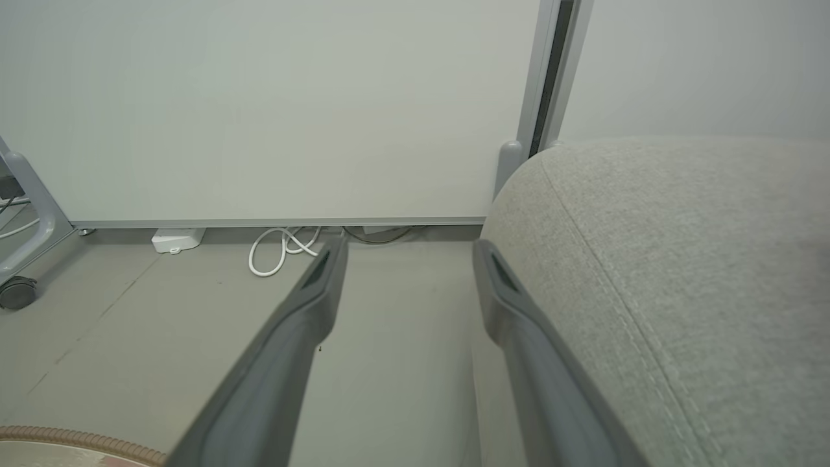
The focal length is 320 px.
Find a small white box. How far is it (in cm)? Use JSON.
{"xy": [174, 240], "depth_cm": 69.7}
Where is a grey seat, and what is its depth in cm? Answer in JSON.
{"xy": [658, 234], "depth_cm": 16.6}
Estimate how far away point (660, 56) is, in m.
0.477
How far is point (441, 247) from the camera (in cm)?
70.7
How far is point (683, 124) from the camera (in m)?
0.540
